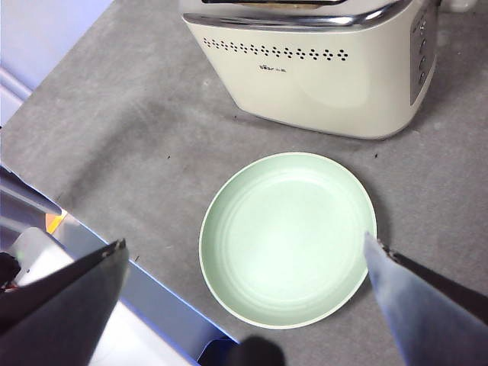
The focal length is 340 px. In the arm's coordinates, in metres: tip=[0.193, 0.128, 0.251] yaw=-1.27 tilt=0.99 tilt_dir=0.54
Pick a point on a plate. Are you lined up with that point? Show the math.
Plate: at (289, 237)
Going straight down, the gripper lands at: (333, 344)
Error right in the image ≈ -0.034 m
Error up in the image ≈ 0.110 m
Image right, in the arm's axes = (cos(yaw), sin(yaw)) = (cos(-1.27), sin(-1.27)) = (0.296, -0.955)
Image up, in the arm's axes = (-sin(yaw), cos(yaw)) = (0.955, 0.296)
Move = error right × image right + error up × image up = -0.034 × (0.296, -0.955) + 0.110 × (0.955, 0.296) = (0.095, 0.065) m
Goal = tip + move = (0.193, 0.128) + (0.095, 0.065) = (0.288, 0.193) m
Distance to move = √(0.095² + 0.065²) = 0.115 m
Lined up (within 0.02 m)? 0.115 ≥ 0.02, so no
